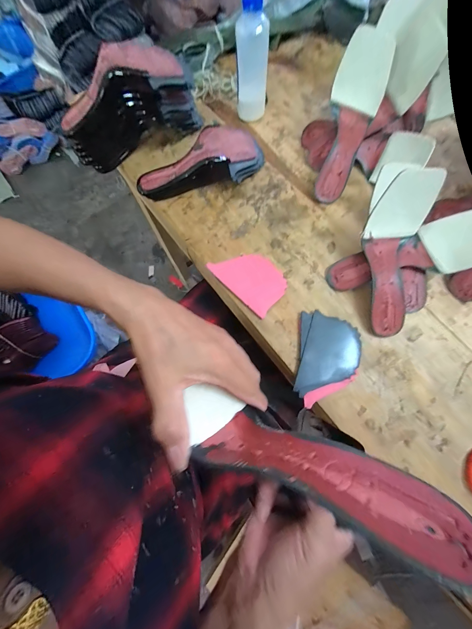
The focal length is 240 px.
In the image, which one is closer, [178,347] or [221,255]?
[178,347]

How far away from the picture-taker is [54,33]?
123.9cm

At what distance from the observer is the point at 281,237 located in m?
0.45

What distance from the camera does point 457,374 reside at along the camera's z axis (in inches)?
14.60

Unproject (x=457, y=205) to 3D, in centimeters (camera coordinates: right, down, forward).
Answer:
(36.0, -17.8, 39.6)

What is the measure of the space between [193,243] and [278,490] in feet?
1.25

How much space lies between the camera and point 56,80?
1.29 m

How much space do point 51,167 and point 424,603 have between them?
232.0 centimetres

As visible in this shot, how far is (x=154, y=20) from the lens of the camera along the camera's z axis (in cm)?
129.2

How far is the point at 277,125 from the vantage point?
1.724 feet

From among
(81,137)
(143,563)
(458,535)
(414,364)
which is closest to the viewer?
(458,535)

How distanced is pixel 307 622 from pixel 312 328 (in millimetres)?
549

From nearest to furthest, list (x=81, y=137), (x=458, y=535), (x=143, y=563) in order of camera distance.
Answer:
(x=458, y=535) < (x=143, y=563) < (x=81, y=137)

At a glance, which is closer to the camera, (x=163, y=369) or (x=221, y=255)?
(x=163, y=369)

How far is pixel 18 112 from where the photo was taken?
1.25 metres

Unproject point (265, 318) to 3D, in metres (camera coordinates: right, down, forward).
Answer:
(0.049, 0.006, 0.400)

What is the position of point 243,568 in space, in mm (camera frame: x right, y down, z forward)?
(6, 202, 194)

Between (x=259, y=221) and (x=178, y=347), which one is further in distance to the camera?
(x=259, y=221)

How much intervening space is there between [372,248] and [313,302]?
0.12m

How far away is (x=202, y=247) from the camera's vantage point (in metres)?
0.44

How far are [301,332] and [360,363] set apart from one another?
100mm

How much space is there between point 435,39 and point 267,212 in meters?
0.34

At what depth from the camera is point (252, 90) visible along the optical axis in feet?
1.60
